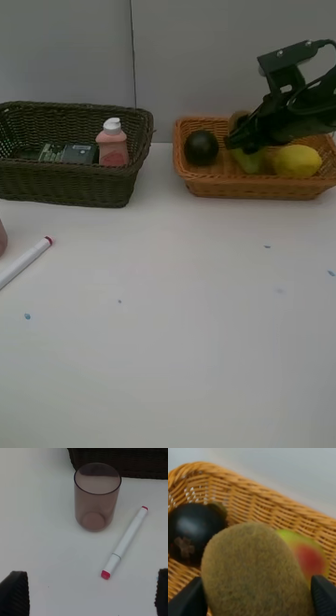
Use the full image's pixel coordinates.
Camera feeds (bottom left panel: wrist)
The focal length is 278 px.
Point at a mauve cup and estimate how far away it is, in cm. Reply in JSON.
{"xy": [97, 497], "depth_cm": 38.4}
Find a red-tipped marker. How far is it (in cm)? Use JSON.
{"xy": [126, 541], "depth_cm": 43.4}
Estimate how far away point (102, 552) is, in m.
0.433
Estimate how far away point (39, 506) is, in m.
0.490
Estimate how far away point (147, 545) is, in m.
0.445
